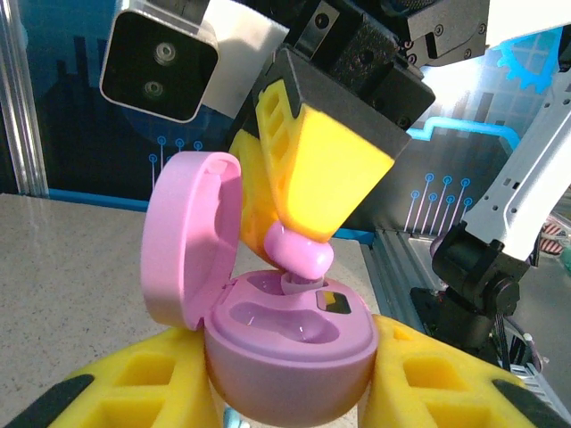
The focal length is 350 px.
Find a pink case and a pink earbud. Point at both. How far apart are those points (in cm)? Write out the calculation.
Pink case: pixel (285, 348), depth: about 6.5 cm
Pink earbud: pixel (302, 256), depth: about 9.3 cm
Offset across the image: about 1.4 cm
Depth offset = 9.3 - 6.5 = 2.8 cm
Distance = sqrt(offset across the image^2 + depth offset^2) = sqrt(1.4^2 + 2.8^2) = 3.1 cm
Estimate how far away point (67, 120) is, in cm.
67.9
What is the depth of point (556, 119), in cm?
33.8
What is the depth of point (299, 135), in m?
0.098
